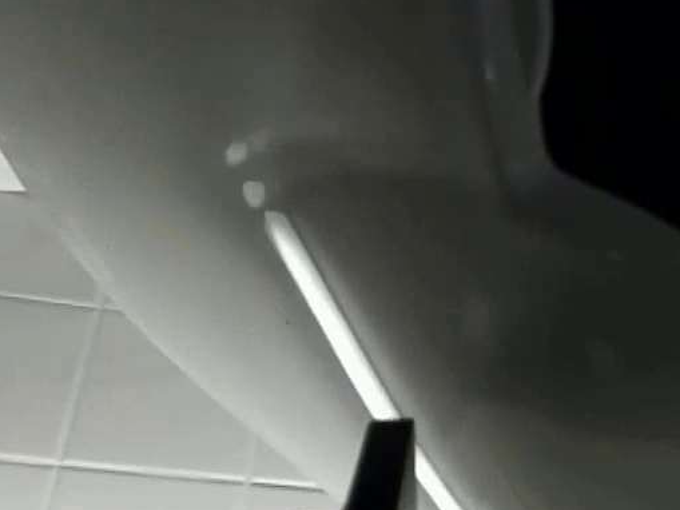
What's the z-distance of the point at [239, 494] from the camera (meters)?
Approx. 0.624 m.
Am I right that the point at [126, 447] is closer to the camera than the point at [597, 329], or not? True or false?
False.
How far is the point at [597, 329] to the point at [428, 466] (meters)?
Approx. 0.038 m.
How far away does the point at [428, 466] sit from the point where this was shot (meters)?
Approx. 0.157 m.
